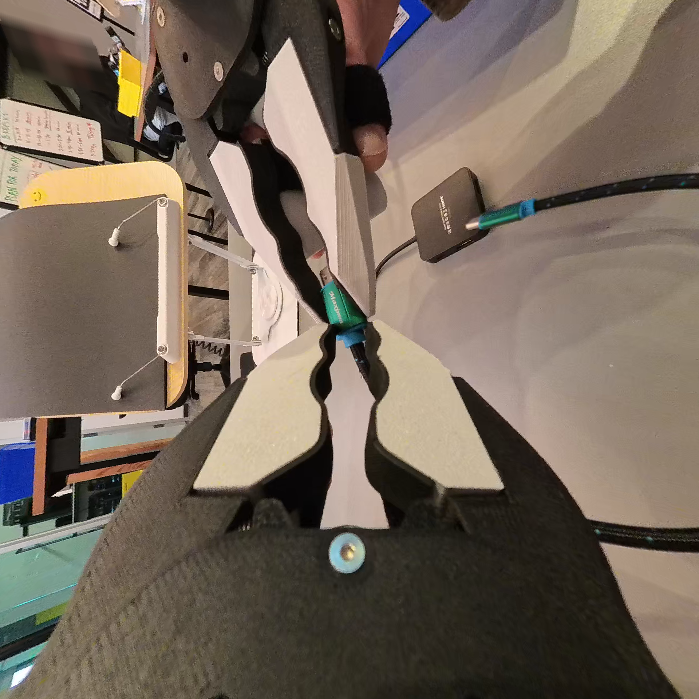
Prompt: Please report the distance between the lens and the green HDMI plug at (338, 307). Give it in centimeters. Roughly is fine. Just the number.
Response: 14

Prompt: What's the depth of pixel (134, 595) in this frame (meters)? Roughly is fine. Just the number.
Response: 0.05

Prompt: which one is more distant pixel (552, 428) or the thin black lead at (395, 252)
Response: thin black lead at (395, 252)

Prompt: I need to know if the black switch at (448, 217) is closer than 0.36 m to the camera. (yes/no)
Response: yes

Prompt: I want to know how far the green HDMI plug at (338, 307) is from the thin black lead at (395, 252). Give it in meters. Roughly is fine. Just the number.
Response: 0.19

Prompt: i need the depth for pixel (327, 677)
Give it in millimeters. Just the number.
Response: 37

